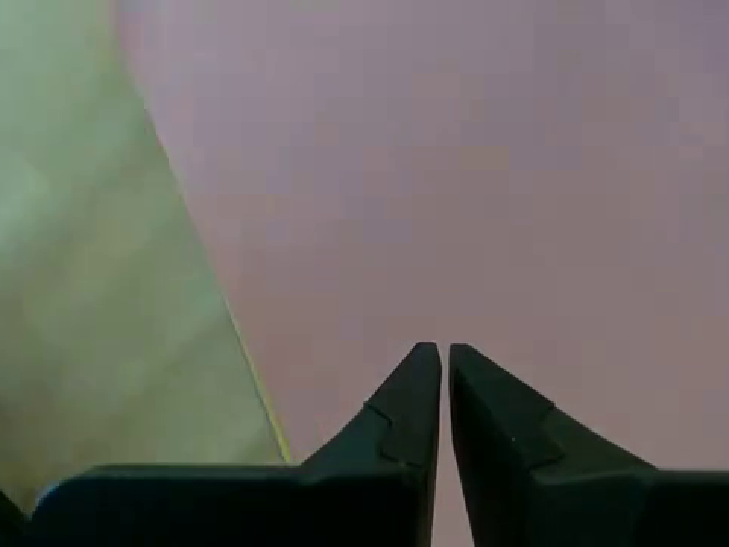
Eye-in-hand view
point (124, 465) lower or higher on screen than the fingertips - Lower.
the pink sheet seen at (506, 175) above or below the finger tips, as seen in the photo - Above.
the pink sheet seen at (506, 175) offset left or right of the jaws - Right by 1.4 in.
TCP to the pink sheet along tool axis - 4.0 in.
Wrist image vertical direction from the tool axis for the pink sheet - Up.
